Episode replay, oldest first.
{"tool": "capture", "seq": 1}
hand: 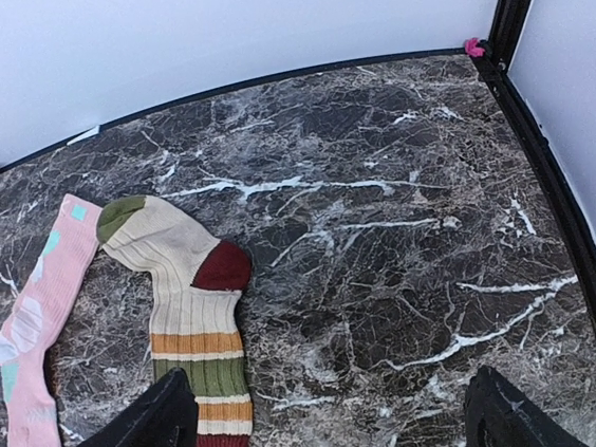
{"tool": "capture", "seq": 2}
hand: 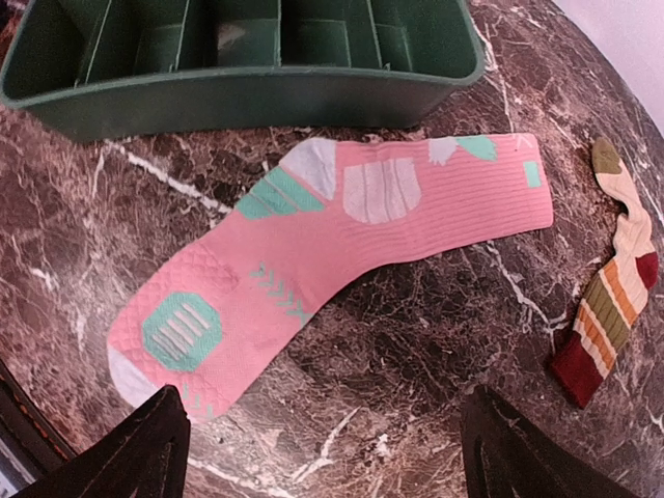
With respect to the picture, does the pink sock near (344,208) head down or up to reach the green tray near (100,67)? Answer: up
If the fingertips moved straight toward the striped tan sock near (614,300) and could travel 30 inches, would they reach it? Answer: Yes
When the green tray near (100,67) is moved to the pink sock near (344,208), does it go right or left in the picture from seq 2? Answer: right
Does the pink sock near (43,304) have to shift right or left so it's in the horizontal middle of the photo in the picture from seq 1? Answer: right
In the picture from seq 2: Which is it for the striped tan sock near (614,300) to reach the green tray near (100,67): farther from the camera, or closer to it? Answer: closer
